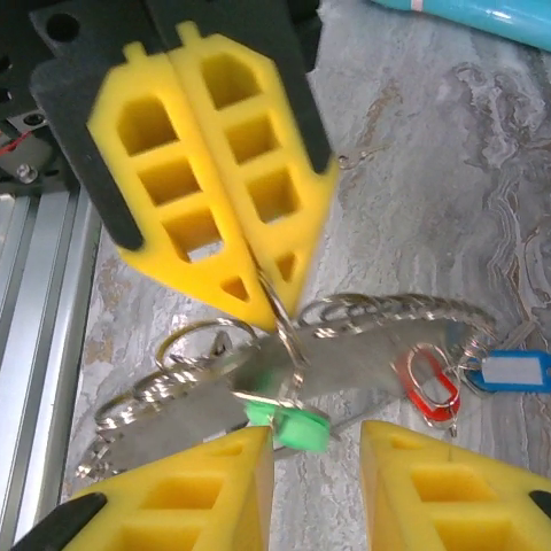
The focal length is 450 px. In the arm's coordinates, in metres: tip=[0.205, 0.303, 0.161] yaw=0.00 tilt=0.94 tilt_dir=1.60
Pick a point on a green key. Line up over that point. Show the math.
Green key: pixel (300, 431)
Going straight down, the gripper lands at: (334, 489)
Error right in the picture ≈ -0.005 m
Error up in the picture ≈ 0.006 m
Picture right, in the arm's axes = (cos(yaw), sin(yaw)) = (cos(0.00), sin(0.00)) = (1.000, 0.000)
Picture up, in the arm's axes = (-sin(yaw), cos(yaw)) = (0.000, 1.000)
Move = error right · picture right + error up · picture up = -0.005 · (1.000, 0.000) + 0.006 · (0.000, 1.000) = (-0.005, 0.006) m
Goal = tip + move = (0.205, 0.303) + (-0.005, 0.006) = (0.200, 0.309) m
Length of the move = √((-0.005)² + 0.006²) = 0.008 m
Lined up already (within 0.02 m)? 0.008 < 0.02, so yes
